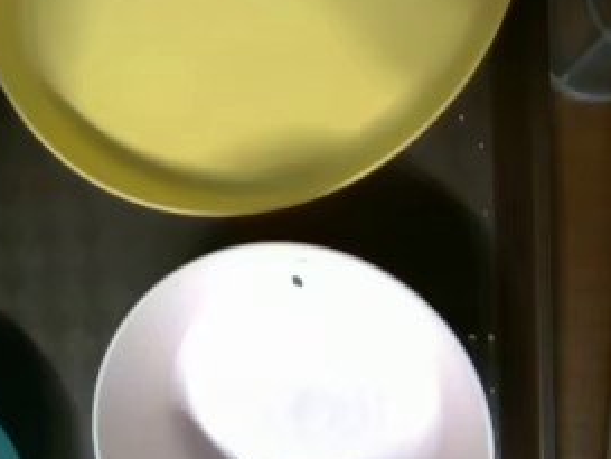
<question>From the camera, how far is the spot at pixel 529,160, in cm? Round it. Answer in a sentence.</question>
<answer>The spot at pixel 529,160 sits about 25 centimetres away.</answer>
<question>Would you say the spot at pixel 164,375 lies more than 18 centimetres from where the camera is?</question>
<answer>yes</answer>
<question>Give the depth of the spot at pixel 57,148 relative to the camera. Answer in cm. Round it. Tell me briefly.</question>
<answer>Around 25 centimetres.</answer>
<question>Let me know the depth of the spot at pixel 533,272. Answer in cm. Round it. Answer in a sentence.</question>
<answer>The depth is 25 centimetres.</answer>
